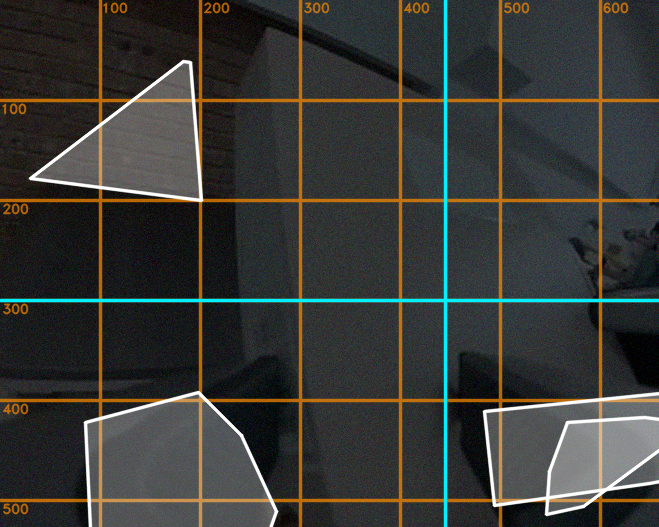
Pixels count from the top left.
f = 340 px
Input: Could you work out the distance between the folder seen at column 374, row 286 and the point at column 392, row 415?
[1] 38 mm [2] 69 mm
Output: [1] 38 mm
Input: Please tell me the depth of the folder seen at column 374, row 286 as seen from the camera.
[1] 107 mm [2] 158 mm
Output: [1] 107 mm
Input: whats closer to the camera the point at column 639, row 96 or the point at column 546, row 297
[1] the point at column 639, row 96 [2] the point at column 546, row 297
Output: [2] the point at column 546, row 297
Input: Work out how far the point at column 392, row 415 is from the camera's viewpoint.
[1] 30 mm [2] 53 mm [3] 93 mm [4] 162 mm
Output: [3] 93 mm
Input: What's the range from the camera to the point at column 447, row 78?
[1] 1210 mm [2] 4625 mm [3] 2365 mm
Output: [1] 1210 mm
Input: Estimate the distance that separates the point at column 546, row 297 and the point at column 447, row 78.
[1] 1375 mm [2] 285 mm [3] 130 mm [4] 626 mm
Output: [1] 1375 mm
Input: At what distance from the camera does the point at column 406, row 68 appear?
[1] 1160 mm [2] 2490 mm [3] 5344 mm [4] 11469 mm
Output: [1] 1160 mm
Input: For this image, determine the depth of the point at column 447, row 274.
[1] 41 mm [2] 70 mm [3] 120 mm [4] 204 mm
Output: [3] 120 mm
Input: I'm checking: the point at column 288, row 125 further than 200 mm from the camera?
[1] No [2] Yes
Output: [1] No
